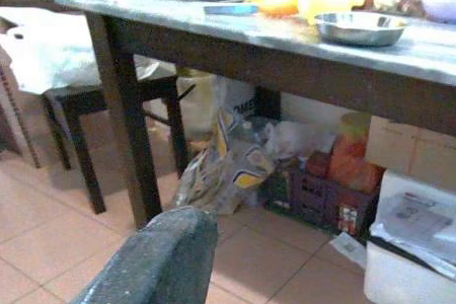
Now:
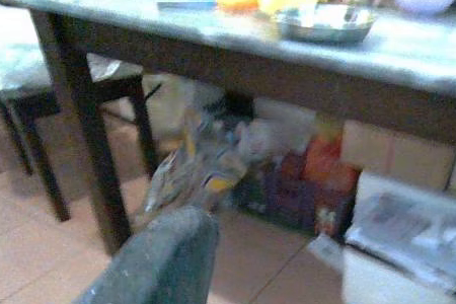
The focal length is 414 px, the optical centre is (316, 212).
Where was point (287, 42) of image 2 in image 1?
[325, 44]
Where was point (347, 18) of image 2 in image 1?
[380, 23]
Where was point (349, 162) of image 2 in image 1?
[372, 162]
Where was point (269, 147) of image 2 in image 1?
[295, 147]
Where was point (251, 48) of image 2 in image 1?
[292, 49]
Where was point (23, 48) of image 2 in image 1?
[73, 49]
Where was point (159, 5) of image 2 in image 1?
[205, 10]
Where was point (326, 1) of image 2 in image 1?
[359, 8]
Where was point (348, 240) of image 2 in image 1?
[370, 236]
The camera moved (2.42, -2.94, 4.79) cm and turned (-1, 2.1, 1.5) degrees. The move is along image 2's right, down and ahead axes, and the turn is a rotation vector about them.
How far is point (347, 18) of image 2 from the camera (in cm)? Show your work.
Match in image 1: (380, 23)
Lens distortion: small
Corrected for the turn = (380, 23) rotated by (1, -2.1, -1.5) degrees = (360, 14)
Parallax in x = 360 − 347 = 13 px
Pixels from centre = 360 − 316 = 44 px
Depth = (focal length × move right − pixels from centre × move ahead) ÷ parallax = (414 × 2.42 − 44 × 4.79) ÷ 13 = (1001.88 − 210.76) ÷ 13 = 791.12 ÷ 13 = 60.9 cm
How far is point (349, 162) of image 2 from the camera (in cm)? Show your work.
Match in image 1: (372, 162)
Lens distortion: small
Corrected for the turn = (372, 162) rotated by (1, -2.1, -1.5) degrees = (355, 154)
Parallax in y = 154 − 162 = -8 px, too small to triangulate
Depth by eye ≈ 110.6 cm
